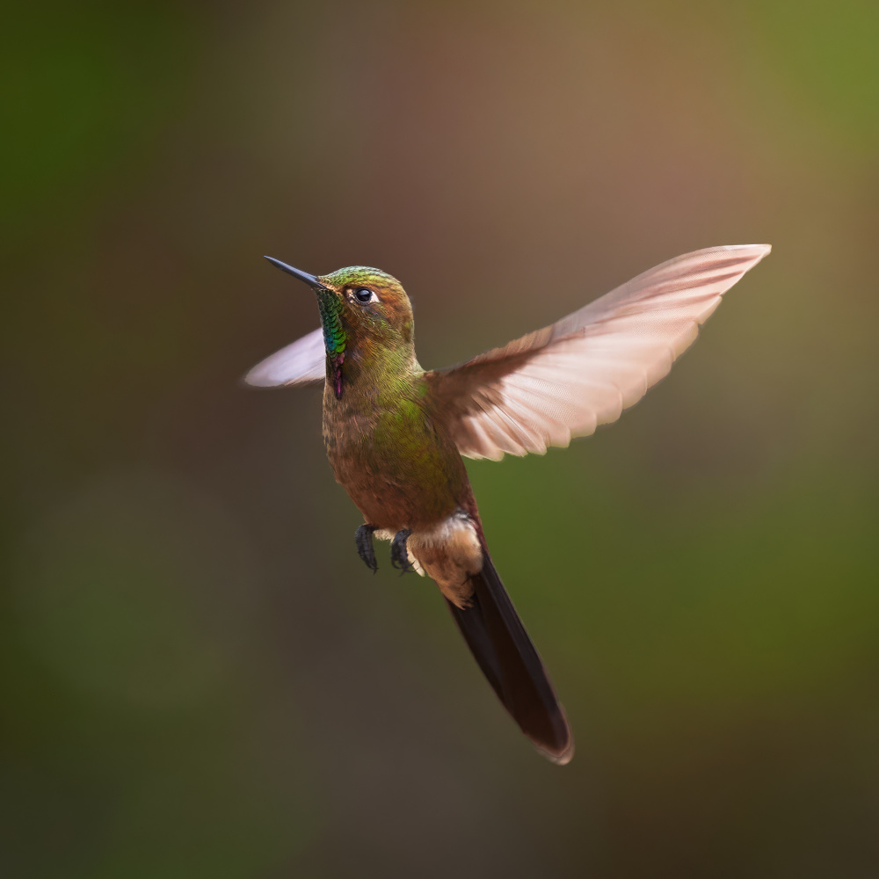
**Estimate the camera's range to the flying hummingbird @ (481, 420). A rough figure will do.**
roughly 26 centimeters

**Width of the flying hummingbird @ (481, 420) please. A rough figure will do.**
roughly 10 centimeters

